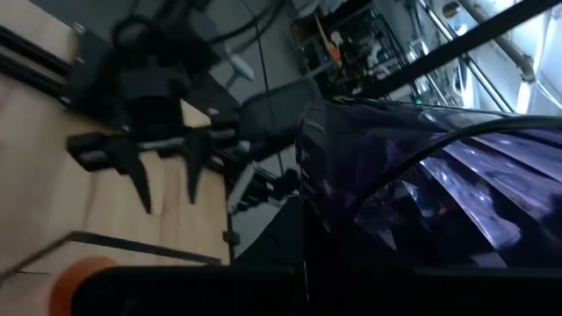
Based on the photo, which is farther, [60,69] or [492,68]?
[492,68]

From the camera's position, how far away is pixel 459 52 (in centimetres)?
55.9

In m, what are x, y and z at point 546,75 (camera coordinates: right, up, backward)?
(3.064, 0.996, -3.268)

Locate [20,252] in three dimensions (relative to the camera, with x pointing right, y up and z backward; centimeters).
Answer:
(-34.6, -12.1, -37.1)

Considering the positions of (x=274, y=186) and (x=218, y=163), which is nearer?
(x=218, y=163)

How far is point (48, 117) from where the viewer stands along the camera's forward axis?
476 mm

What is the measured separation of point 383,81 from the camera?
0.62 meters

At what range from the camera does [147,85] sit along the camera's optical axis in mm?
293

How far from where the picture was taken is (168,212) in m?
0.60

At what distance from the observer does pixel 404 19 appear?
4.20 m

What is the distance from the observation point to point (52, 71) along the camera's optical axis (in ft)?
1.66

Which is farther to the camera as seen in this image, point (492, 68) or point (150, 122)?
point (492, 68)

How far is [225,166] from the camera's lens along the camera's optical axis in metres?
0.81

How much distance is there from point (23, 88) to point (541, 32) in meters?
4.51

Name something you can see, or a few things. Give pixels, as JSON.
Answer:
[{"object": "tumbler", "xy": [430, 184]}]

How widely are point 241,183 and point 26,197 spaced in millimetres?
454

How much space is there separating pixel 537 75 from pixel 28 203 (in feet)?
15.02

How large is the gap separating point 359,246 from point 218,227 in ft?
2.25
